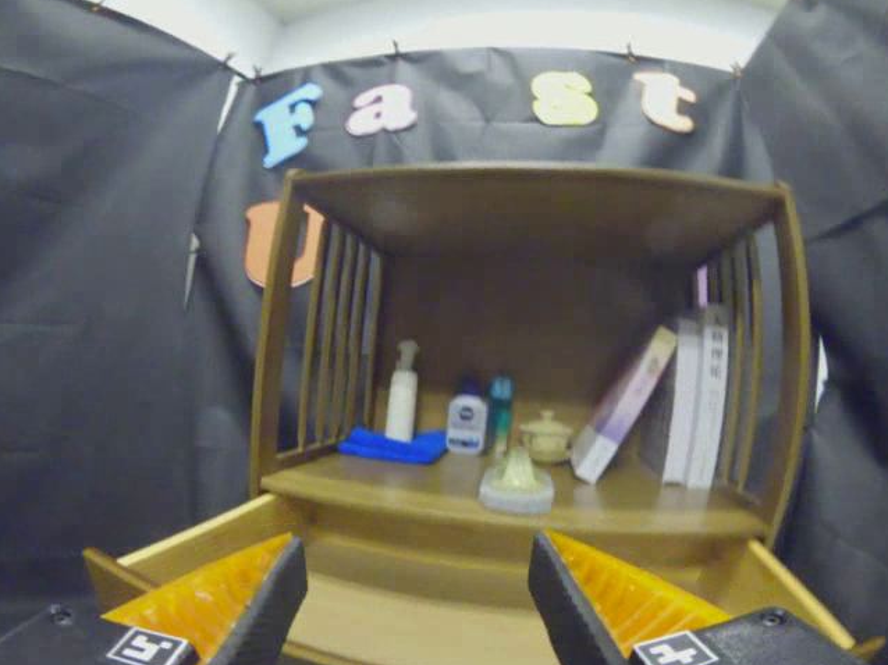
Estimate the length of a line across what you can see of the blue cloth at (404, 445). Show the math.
Physical size ≈ 15.0 cm
Edge pixels: (340, 444), (444, 447)
Size in pixels = √((444 − 340)² + (447 − 444)²) = 104 px
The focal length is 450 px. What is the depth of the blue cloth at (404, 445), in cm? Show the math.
Depth = focal length × physical size / size in pixels = 450 × 15.0 / 104 = 64.9 cm
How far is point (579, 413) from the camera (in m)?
0.703
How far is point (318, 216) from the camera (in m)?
1.128
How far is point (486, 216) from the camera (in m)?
0.540
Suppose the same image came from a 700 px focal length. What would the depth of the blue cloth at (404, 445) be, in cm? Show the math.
Depth = focal length × physical size / size in pixels = 700 × 15.0 / 104 = 101.0 cm
